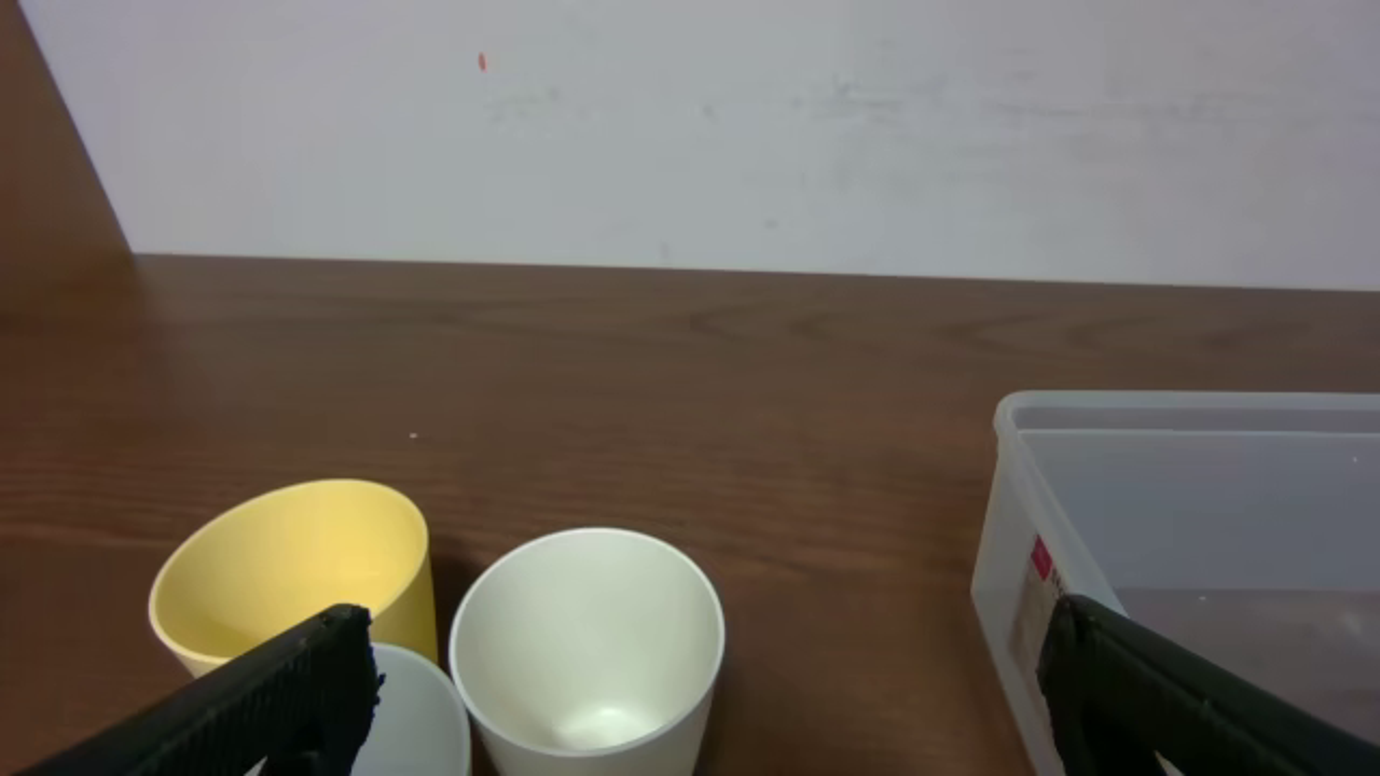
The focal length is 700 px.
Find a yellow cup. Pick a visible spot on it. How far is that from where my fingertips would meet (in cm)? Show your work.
Where the fingertips would meet: at (688, 637), depth ≈ 9.5 cm
Yellow cup: at (318, 546), depth ≈ 25.0 cm
Forward = object depth - fingertip depth = 25.0 - 9.5 = 15.5 cm
Right of the fingertips ≈ -13.5 cm
Down from the fingertips ≈ 2.3 cm
Straight-line distance = √(forward² + right² + down²) = √(15.5² + (-13.5)² + 2.3²) = 20.7 cm
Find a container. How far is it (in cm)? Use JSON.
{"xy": [1187, 503], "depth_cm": 29.1}
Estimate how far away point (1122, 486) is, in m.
0.285
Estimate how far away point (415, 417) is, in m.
0.427
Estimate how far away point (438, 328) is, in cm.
52.5
